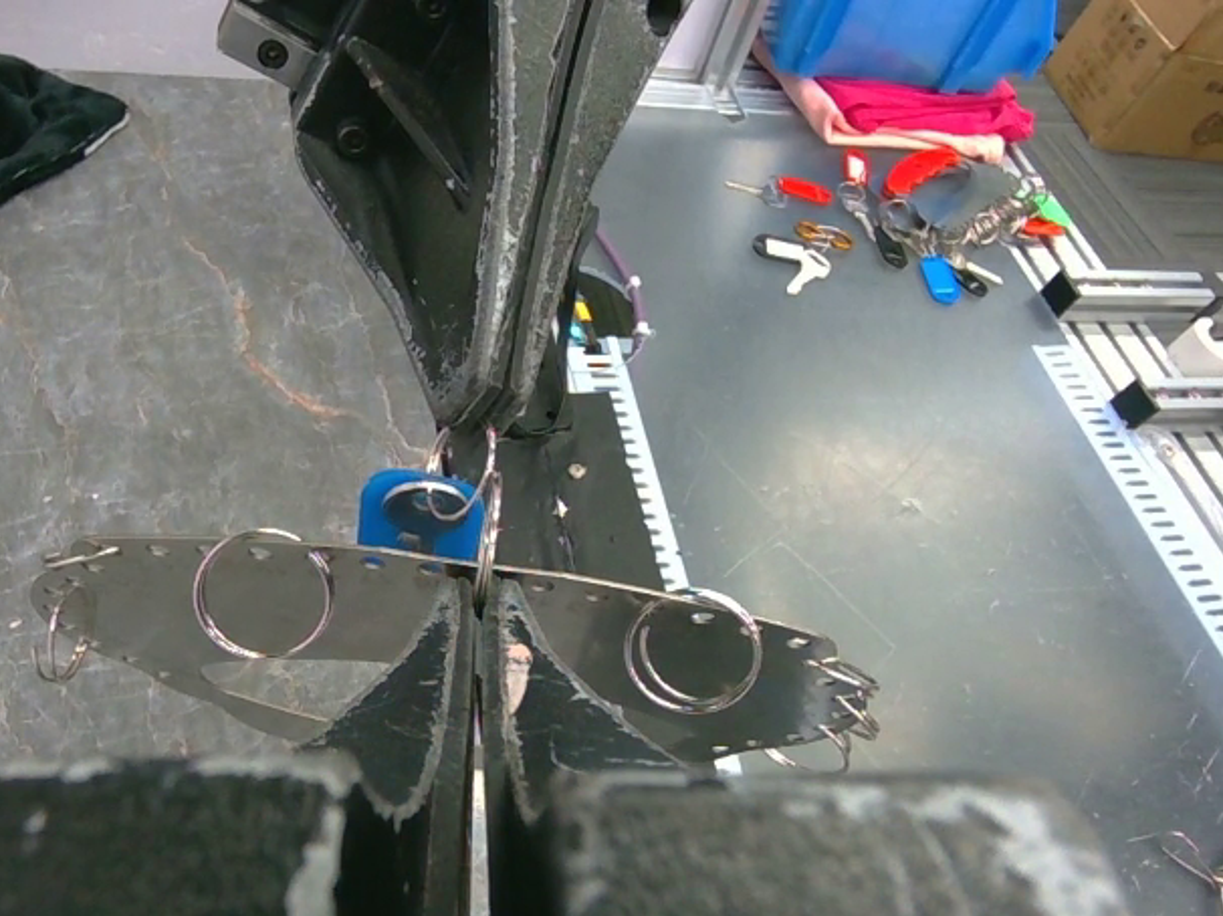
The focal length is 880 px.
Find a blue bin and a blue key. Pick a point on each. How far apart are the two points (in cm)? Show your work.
Blue bin: pixel (949, 45), depth ~ 76.1 cm
Blue key: pixel (414, 503), depth ~ 16.7 cm
Gap across the image ~ 57.4 cm
Depth gap = 76.1 - 16.7 = 59.4 cm
Straight-line distance = sqrt(gap across the image**2 + depth gap**2) = sqrt(57.4**2 + 59.4**2) = 82.6 cm
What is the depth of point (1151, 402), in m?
0.621
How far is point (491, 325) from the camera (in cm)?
13.7
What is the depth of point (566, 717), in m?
0.089
